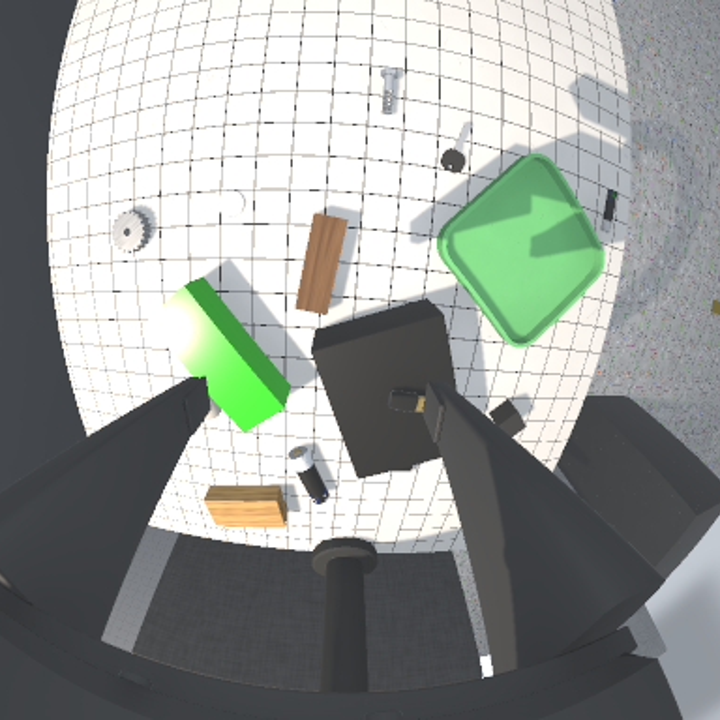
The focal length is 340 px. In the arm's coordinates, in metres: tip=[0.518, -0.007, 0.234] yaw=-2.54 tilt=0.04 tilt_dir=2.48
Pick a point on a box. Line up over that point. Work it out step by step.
Box: pixel (379, 370)
Spot straight below the gripper: (326, 308)
Offset right in the picture: about 0.041 m
Offset up in the picture: about -0.038 m
Picture right, in the arm's axes = (cos(yaw), sin(yaw)) = (cos(-2.54), sin(-2.54)) = (-0.824, -0.566)
Picture up, in the arm's axes = (-sin(yaw), cos(yaw)) = (0.566, -0.824)
Move = offset right * picture right + offset up * picture up = 0.041 * (-0.824, -0.566) + (-0.038) * (0.566, -0.824) = (-0.055, 0.008) m
New position = tip + move = (0.518, -0.007) + (-0.055, 0.008) = (0.463, 0.001) m
Length of the move = sqrt((-0.055)^2 + 0.008^2) = 0.056 m
Already lined up (within 0.02 m)? 0.056 >= 0.02, so no
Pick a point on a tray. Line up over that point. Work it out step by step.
Tray: pixel (524, 250)
Spot straight below the gripper: (326, 308)
Offset right in the picture: about 0.173 m
Offset up in the picture: about 0.057 m
Picture right, in the arm's axes = (cos(yaw), sin(yaw)) = (cos(-2.54), sin(-2.54)) = (-0.824, -0.566)
Picture up, in the arm's axes = (-sin(yaw), cos(yaw)) = (0.566, -0.824)
Move = offset right * picture right + offset up * picture up = 0.173 * (-0.824, -0.566) + 0.057 * (0.566, -0.824) = (-0.110, -0.145) m
New position = tip + move = (0.518, -0.007) + (-0.110, -0.145) = (0.408, -0.152) m
Length of the move = sqrt((-0.110)^2 + (-0.145)^2) = 0.182 m
Already lined up (within 0.02 m)? 0.182 >= 0.02, so no
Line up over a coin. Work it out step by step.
Coin: pixel (231, 203)
Spot straight below the gripper: (326, 308)
Offset right in the picture: about -0.079 m
Offset up in the picture: about 0.087 m
Picture right, in the arm's axes = (cos(yaw), sin(yaw)) = (cos(-2.54), sin(-2.54)) = (-0.824, -0.566)
Picture up, in the arm's axes = (-sin(yaw), cos(yaw)) = (0.566, -0.824)
Move = offset right * picture right + offset up * picture up = -0.079 * (-0.824, -0.566) + 0.087 * (0.566, -0.824) = (0.114, -0.027) m
New position = tip + move = (0.518, -0.007) + (0.114, -0.027) = (0.632, -0.034) m
Length of the move = sqrt(0.114^2 + (-0.027)^2) = 0.117 m
Already lined up (within 0.02 m)? 0.117 >= 0.02, so no
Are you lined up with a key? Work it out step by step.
Key: pixel (454, 152)
Spot straight below the gripper: (326, 308)
Offset right in the picture: about 0.102 m
Offset up in the picture: about 0.133 m
Picture right, in the arm's axes = (cos(yaw), sin(yaw)) = (cos(-2.54), sin(-2.54)) = (-0.824, -0.566)
Picture up, in the arm's axes = (-sin(yaw), cos(yaw)) = (0.566, -0.824)
Move = offset right * picture right + offset up * picture up = 0.102 * (-0.824, -0.566) + 0.133 * (0.566, -0.824) = (-0.009, -0.167) m
New position = tip + move = (0.518, -0.007) + (-0.009, -0.167) = (0.509, -0.174) m
Length of the move = sqrt((-0.009)^2 + (-0.167)^2) = 0.167 m
Lined up (within 0.02 m)? 0.167 >= 0.02, so no
